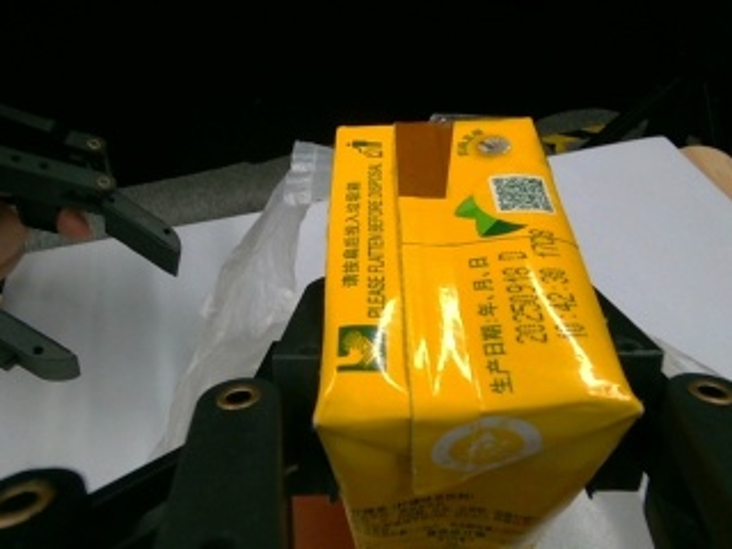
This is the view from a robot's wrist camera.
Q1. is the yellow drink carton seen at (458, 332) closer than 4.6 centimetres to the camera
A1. no

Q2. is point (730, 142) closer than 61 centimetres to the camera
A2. no

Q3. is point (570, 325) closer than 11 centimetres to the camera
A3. yes

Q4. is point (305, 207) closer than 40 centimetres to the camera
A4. yes

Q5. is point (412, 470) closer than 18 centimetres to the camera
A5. yes

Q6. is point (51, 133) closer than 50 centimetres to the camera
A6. yes

